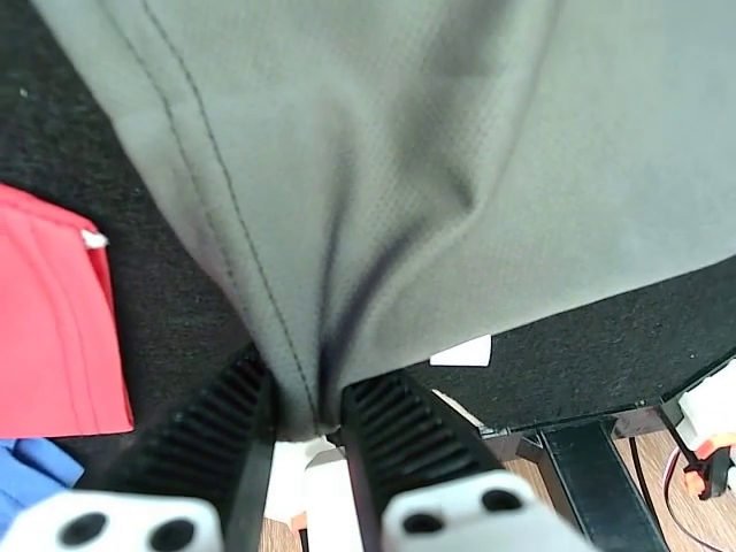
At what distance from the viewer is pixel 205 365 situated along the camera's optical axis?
0.19 meters

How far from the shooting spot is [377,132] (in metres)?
0.14

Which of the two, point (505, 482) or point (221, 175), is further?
point (221, 175)

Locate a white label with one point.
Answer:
(460, 351)

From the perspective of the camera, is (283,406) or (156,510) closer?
(156,510)

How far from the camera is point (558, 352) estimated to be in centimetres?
20.7

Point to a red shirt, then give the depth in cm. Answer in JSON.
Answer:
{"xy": [52, 323], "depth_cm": 15.4}

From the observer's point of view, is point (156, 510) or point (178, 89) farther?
point (178, 89)

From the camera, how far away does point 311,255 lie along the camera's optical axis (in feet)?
0.49

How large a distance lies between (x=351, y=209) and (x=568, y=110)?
0.07 meters

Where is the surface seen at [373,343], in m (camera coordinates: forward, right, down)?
(0.149, 0.005, 0.022)

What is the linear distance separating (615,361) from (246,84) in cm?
18.1

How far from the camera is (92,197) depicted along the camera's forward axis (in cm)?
12.9

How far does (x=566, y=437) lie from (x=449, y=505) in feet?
0.66

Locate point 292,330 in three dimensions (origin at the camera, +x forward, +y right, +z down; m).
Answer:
(0.145, -0.017, 0.018)

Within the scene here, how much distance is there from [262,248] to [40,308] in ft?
0.22

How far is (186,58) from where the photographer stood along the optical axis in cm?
12.6

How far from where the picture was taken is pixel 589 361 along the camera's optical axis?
0.707 feet

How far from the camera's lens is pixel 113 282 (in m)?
0.15
